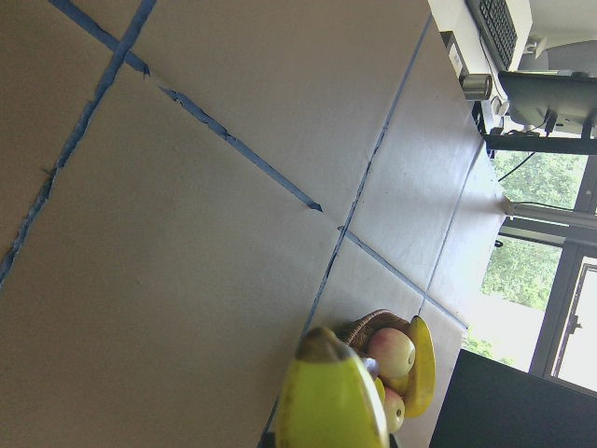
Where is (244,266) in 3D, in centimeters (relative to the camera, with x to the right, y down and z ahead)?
(-6.2, 4.6, 49.6)

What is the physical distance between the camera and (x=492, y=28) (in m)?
1.173

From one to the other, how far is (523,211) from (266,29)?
1.104 meters

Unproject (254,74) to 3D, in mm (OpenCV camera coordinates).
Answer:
(-46, -158, 450)

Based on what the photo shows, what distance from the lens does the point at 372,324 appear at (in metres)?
0.735

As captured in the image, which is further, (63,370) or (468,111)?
(468,111)

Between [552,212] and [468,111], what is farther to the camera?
[552,212]

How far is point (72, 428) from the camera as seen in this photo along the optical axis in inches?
14.59

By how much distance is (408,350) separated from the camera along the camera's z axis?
72.7 centimetres

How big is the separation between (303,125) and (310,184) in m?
0.076

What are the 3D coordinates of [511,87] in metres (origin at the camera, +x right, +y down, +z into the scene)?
(0.480, -0.314, 0.977)

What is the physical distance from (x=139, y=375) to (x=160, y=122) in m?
0.237

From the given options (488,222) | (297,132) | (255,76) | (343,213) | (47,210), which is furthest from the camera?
(488,222)

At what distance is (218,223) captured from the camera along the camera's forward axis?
453 millimetres

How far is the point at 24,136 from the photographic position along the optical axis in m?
0.300

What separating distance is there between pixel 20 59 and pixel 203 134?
161 mm

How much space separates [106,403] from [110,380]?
0.023 metres

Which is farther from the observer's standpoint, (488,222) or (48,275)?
(488,222)

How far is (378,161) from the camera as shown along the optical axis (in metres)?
0.681

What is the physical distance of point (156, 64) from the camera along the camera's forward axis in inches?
14.35

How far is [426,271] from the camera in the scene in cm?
92.8

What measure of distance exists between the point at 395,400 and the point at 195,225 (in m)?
0.493

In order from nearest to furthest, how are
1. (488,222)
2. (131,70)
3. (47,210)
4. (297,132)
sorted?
(47,210) < (131,70) < (297,132) < (488,222)
